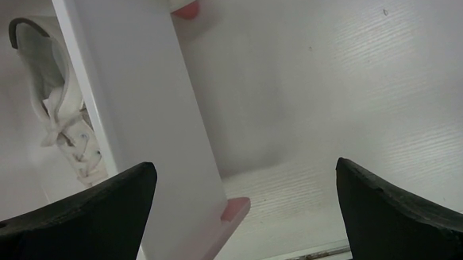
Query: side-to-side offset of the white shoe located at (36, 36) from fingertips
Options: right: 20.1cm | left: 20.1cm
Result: left: 20.1cm
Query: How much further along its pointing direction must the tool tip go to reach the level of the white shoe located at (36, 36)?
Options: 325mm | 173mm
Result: 173mm
